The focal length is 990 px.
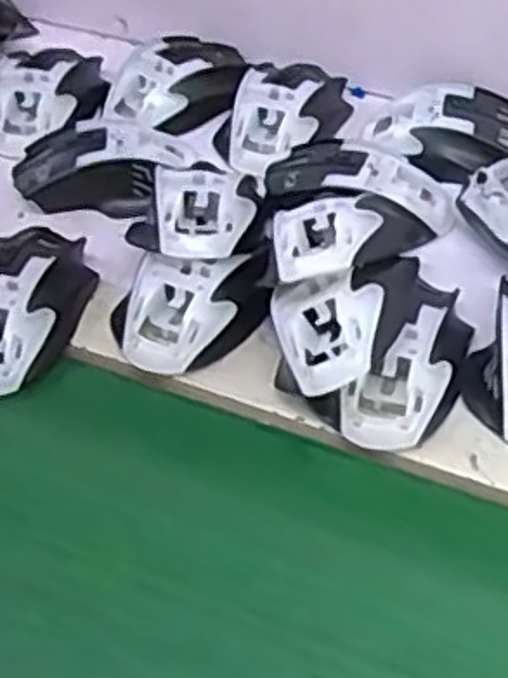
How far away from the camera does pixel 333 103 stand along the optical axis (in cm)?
67.8

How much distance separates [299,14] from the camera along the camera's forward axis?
705 mm

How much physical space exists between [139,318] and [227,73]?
0.753 ft

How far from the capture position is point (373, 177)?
1.910 ft

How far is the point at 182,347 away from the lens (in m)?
0.517

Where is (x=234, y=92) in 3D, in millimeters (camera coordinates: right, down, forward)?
(-12, -166, 663)

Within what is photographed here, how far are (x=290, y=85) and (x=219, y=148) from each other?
0.211 ft

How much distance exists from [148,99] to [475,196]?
240mm

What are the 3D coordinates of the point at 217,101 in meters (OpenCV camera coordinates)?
(-0.024, -0.163, 0.677)

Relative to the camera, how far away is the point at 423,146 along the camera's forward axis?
2.032ft

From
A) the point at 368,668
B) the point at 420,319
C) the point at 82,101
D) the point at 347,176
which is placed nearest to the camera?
the point at 368,668

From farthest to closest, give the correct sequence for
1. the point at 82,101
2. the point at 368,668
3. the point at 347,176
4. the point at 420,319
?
the point at 82,101
the point at 347,176
the point at 420,319
the point at 368,668

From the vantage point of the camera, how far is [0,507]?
47.7 cm

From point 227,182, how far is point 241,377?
119 millimetres

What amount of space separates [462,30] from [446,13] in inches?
0.61

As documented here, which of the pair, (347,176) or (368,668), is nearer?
(368,668)

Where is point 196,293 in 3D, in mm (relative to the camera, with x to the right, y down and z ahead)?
(-30, -24, 530)

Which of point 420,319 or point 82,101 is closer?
point 420,319

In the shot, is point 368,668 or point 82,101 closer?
point 368,668

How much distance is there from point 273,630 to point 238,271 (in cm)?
19.3

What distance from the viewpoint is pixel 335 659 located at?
41.7cm

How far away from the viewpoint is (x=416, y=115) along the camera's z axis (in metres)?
0.626

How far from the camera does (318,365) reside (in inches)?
18.68
